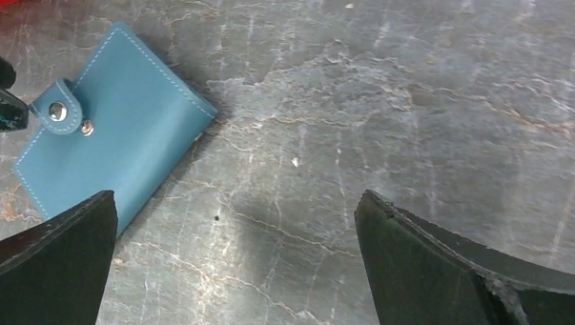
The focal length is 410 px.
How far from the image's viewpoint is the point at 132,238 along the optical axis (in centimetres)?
21.0

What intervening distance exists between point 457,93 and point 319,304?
10.6 centimetres

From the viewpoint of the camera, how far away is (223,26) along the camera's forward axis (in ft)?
0.68

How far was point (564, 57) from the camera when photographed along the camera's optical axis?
6.64 inches

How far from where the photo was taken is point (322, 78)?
19.1 centimetres

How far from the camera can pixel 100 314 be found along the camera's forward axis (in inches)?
8.30

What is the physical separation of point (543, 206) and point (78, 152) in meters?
0.21

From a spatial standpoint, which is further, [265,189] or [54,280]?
[265,189]

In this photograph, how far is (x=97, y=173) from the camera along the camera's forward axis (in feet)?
0.64

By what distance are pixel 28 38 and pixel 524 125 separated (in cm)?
27.1

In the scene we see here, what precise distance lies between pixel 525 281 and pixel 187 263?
0.517ft

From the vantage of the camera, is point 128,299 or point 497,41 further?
point 128,299

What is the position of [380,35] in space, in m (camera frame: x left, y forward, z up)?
(-0.041, 0.186, 0.056)

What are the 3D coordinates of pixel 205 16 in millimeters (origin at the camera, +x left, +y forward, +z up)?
(43, 209, 76)

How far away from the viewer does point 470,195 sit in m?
0.17

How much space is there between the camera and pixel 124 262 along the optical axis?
210mm

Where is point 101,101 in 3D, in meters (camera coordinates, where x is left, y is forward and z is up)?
(0.094, 0.197, 0.031)

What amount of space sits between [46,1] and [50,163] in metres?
0.11

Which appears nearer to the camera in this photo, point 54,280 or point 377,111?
point 54,280

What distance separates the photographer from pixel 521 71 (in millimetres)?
172

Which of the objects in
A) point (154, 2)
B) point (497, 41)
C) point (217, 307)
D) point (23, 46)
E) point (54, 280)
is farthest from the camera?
point (23, 46)

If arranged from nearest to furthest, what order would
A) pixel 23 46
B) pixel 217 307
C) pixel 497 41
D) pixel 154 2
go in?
pixel 497 41 < pixel 217 307 < pixel 154 2 < pixel 23 46

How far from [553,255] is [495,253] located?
8.7 cm
